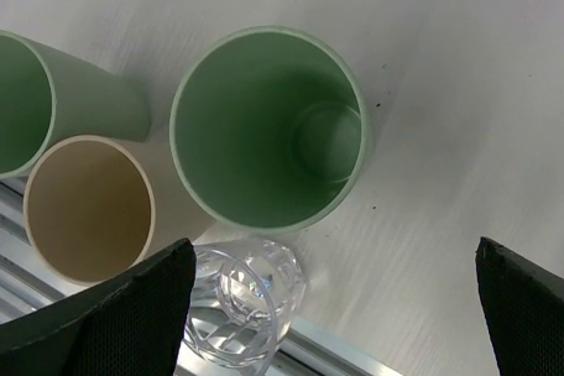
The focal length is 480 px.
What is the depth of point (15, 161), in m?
0.283
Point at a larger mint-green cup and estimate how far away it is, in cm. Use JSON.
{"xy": [271, 128], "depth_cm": 29.6}
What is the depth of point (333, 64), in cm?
20.5
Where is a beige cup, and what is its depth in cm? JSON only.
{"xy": [109, 202], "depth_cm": 30.4}
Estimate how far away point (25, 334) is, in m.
0.079
